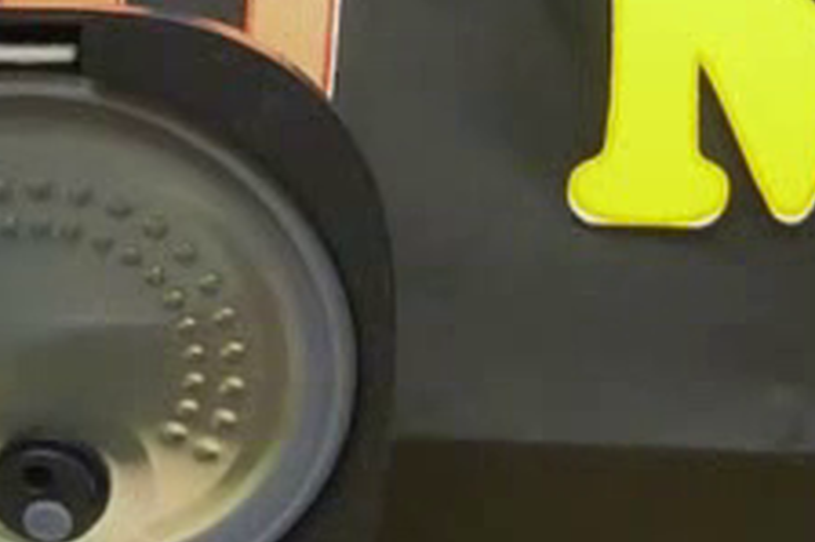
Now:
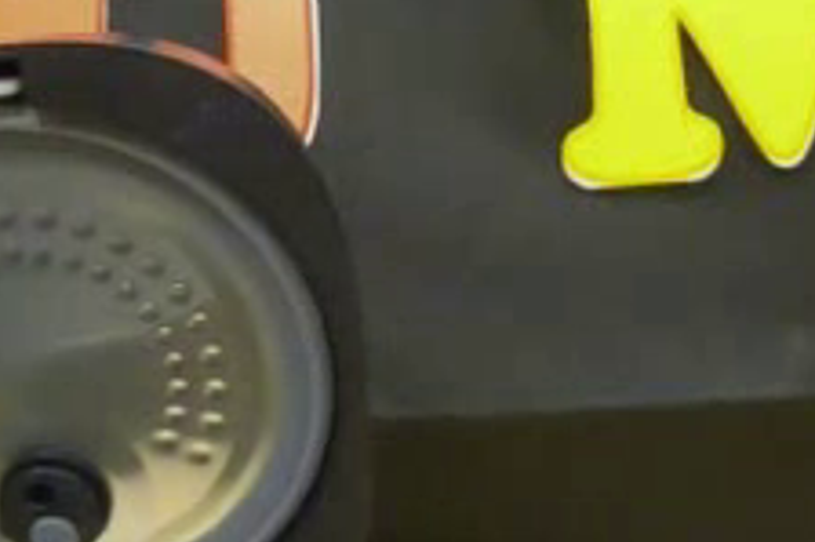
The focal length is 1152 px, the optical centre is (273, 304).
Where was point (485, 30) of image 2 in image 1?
[505, 54]
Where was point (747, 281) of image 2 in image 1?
[736, 332]
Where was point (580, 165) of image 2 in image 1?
[584, 199]
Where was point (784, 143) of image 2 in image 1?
[789, 199]
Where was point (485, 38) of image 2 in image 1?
[504, 61]
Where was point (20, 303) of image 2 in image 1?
[39, 277]
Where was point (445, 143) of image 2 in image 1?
[452, 162]
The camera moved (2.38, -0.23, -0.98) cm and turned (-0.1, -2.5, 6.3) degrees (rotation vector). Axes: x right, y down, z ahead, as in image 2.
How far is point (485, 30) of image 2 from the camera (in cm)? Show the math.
Same point in image 1: (505, 54)
Lens distortion: too large to triangulate
Depth by eye ≈ 77.9 cm
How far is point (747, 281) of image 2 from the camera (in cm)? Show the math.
Same point in image 1: (736, 332)
Lens distortion: too large to triangulate
Depth by eye ≈ 74.3 cm
